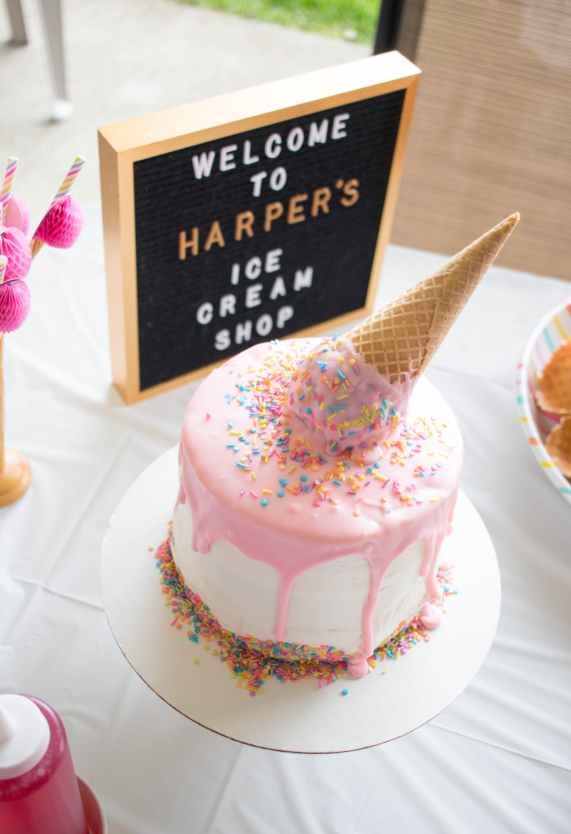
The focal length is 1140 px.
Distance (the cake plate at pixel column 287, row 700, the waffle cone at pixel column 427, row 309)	26.1 centimetres
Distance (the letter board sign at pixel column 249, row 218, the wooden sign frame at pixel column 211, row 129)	9.9 centimetres
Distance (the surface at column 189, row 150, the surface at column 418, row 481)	29.2 centimetres
